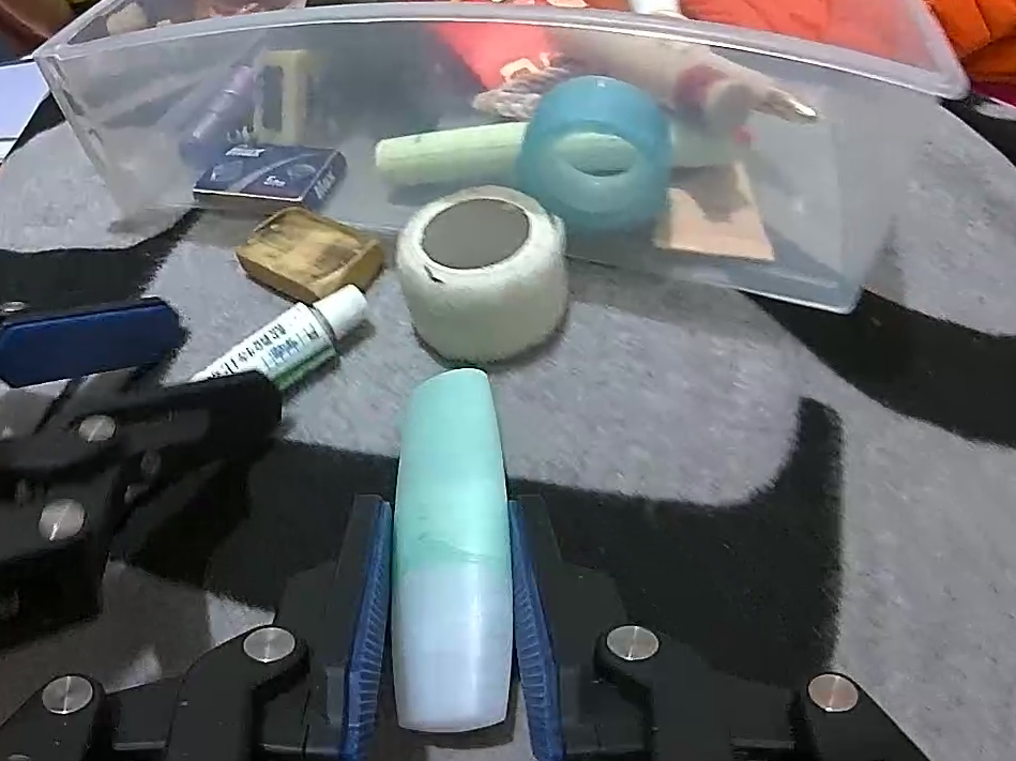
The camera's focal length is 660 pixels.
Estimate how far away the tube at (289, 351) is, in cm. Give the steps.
Physical size ≈ 1.6 cm
Edge pixels: (270, 323), (307, 378)
Size in the image = √((307 − 270)² + (378 − 323)²) = 66 px
Distance = focal length × physical size ÷ size in the image = 660 × 1.6 ÷ 66 = 16.0 cm
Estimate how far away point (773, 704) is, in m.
0.067
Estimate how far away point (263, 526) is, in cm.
13.8
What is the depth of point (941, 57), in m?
0.093
